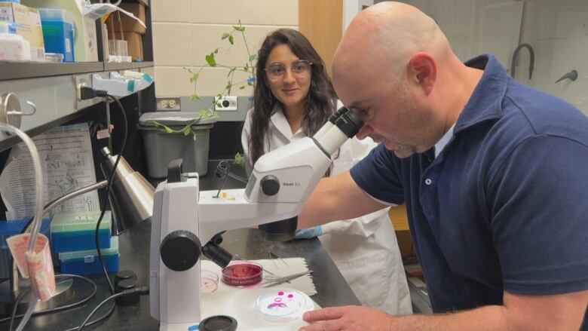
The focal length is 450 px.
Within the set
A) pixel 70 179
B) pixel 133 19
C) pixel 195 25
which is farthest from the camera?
pixel 195 25

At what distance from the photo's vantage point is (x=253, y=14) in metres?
2.68

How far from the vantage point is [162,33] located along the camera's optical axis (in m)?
2.63

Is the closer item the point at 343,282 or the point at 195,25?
the point at 343,282

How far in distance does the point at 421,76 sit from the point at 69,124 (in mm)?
1123

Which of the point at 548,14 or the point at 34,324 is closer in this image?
the point at 34,324

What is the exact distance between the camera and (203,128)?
2475 mm

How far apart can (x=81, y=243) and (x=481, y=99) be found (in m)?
1.13

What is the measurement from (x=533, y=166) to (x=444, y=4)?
218 cm

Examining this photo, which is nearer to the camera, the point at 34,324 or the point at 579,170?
the point at 579,170

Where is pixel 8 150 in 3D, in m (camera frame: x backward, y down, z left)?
(-1.25, -0.04, 0.80)

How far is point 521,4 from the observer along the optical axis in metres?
2.44

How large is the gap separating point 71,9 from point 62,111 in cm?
28

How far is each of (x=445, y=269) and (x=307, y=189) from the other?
17.0 inches

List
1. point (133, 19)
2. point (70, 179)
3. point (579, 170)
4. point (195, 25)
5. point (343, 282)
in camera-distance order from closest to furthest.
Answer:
point (579, 170) → point (343, 282) → point (70, 179) → point (133, 19) → point (195, 25)

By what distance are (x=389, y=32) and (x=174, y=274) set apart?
68 cm

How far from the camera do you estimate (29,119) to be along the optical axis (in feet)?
2.33

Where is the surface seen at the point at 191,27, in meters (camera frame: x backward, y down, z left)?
(-2.64, -0.81, 0.60)

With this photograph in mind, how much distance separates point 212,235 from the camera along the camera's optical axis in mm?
954

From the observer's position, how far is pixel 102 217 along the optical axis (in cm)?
131

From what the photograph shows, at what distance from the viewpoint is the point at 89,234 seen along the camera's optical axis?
1.29 meters

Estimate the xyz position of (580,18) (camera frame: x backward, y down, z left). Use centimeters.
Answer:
(-219, -72, -140)

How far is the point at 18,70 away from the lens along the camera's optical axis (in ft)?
2.11
